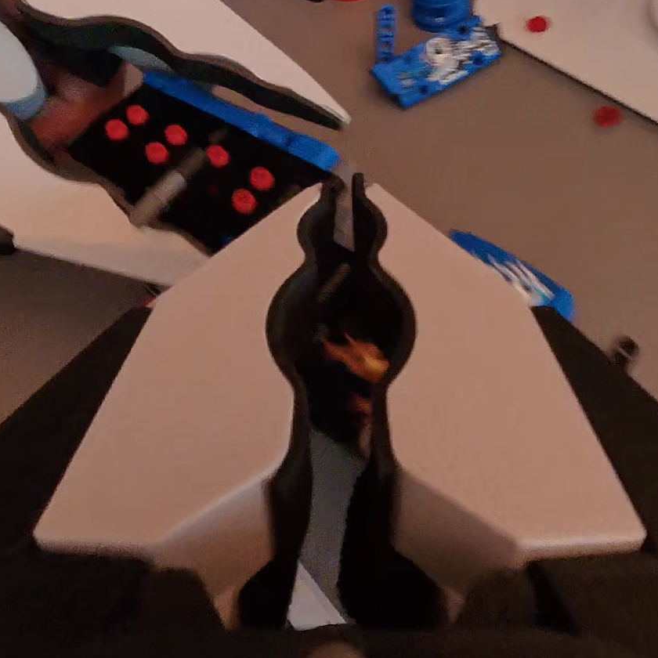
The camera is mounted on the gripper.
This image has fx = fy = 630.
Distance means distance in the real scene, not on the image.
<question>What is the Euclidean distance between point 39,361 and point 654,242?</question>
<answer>Roughly 9.6 in</answer>
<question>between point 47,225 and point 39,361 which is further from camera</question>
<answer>Point 39,361</answer>
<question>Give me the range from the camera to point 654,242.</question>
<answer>Roughly 9.3 in</answer>
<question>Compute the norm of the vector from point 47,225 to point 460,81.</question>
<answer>Roughly 8.4 in</answer>
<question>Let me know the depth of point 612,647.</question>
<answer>Roughly 2.3 in</answer>
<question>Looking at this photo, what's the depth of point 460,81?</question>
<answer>Roughly 11.5 in</answer>
